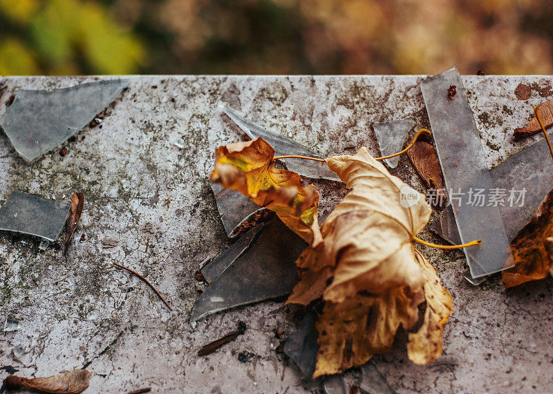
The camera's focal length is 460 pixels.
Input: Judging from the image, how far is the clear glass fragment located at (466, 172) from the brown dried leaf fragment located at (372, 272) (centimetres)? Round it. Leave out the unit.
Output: 9
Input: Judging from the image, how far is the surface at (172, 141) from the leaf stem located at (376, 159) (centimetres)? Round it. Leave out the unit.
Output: 11
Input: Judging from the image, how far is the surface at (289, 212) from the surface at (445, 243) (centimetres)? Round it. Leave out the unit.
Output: 8
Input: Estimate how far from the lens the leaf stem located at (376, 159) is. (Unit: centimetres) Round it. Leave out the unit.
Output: 23
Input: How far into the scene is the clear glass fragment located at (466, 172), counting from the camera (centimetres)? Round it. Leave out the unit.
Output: 24
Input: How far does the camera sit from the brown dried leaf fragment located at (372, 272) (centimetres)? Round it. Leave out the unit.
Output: 19
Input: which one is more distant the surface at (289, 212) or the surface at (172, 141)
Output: surface at (172, 141)
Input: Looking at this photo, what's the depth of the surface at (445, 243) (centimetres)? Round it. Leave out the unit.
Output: 23
